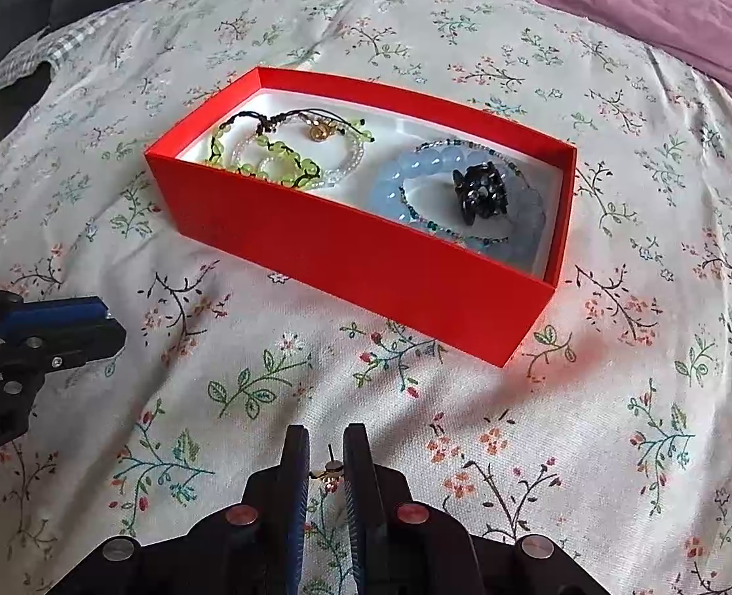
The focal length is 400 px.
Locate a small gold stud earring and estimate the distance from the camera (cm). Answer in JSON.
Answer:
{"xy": [329, 468], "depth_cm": 13.8}

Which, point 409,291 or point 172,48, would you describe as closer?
point 409,291

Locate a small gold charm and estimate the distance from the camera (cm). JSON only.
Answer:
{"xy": [320, 132], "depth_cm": 19.0}

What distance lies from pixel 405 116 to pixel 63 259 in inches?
8.22

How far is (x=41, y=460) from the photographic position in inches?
5.03

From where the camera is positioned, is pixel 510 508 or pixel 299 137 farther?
pixel 299 137

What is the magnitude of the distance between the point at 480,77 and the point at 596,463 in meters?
0.28

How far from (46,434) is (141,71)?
1.298 ft

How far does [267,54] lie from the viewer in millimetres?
314

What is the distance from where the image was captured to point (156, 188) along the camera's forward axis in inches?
8.42

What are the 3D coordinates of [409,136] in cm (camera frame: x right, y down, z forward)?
(2.2, -7.9, 18.7)

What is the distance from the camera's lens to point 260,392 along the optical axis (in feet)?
0.51

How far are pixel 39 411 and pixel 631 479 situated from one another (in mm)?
266

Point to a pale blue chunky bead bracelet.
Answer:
(431,175)

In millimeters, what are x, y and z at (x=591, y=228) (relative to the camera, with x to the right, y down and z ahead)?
(129, -42, 204)

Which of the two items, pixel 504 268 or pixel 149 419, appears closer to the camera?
pixel 504 268

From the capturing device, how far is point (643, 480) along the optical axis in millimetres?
126

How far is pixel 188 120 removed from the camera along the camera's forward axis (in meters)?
0.17

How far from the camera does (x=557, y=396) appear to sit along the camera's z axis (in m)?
0.14

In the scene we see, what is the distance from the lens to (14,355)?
0.332 feet
